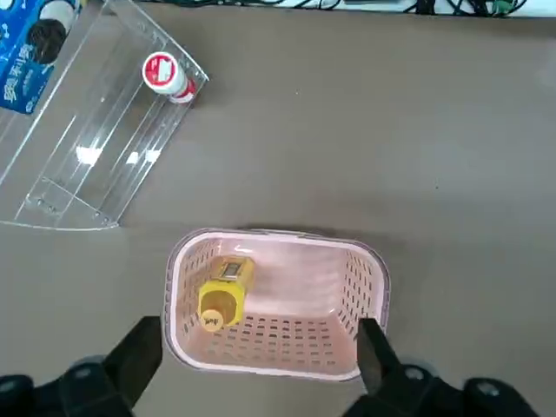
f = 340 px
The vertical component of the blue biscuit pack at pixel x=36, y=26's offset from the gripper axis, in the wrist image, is 21.9 centimetres up.
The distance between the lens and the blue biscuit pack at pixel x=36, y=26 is 34.9 centimetres.
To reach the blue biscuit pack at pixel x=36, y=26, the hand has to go left.
